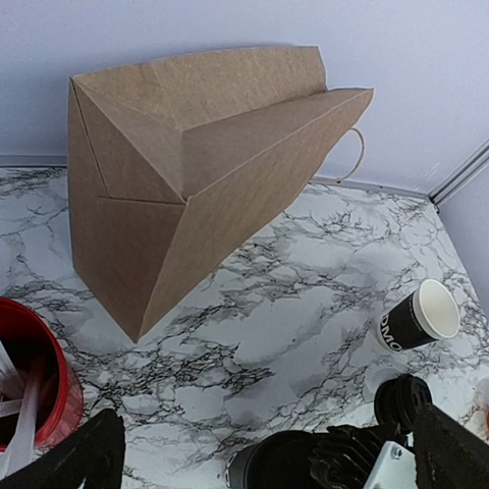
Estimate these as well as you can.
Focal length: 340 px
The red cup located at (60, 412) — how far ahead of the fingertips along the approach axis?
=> It's 5.5 centimeters.
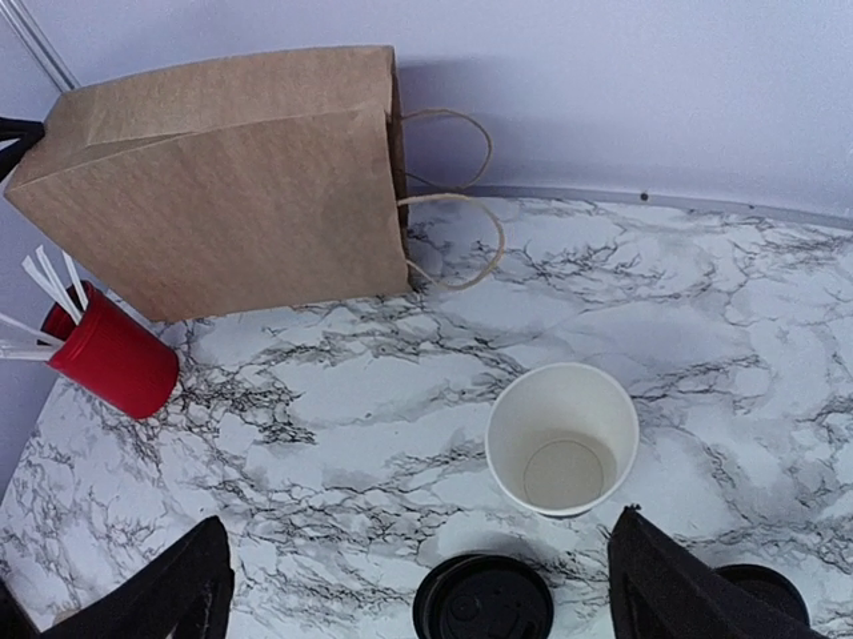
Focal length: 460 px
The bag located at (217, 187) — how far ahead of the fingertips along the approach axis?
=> It's 26.4 centimeters.
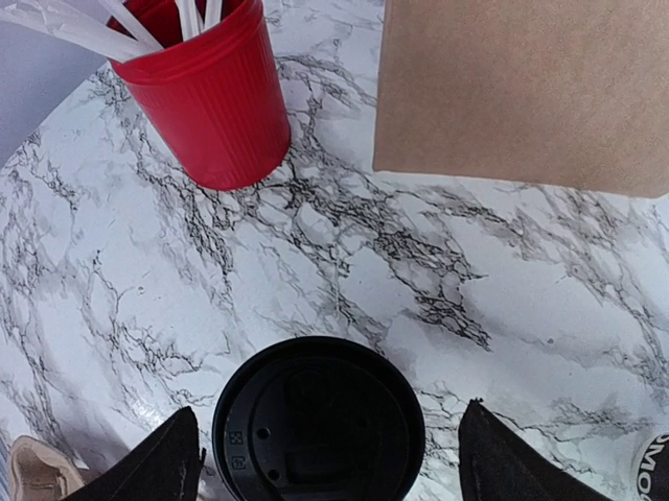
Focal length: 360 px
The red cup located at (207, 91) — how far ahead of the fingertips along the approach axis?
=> It's 15.2 centimeters.
